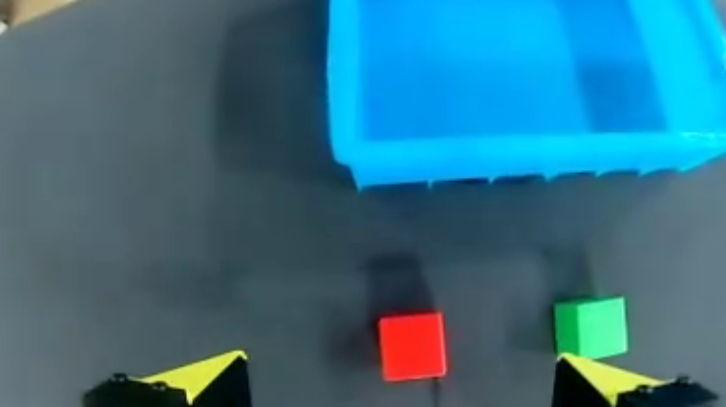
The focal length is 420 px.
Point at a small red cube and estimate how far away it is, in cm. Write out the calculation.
Location: (410, 337)
Endpoints: (382, 350), (444, 344)
Size in the image = sqrt((444 - 382)^2 + (350 - 344)^2) = 62 px
True size ≈ 2.9 cm
Depth = focal length * true size / size in the image = 420 * 2.9 / 62 = 19.6 cm
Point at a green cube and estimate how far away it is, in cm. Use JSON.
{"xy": [588, 325], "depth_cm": 19.0}
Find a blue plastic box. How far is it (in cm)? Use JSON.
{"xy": [516, 35], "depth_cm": 25.1}
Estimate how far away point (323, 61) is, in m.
0.246
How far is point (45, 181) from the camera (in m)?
0.219
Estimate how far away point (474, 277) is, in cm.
22.2
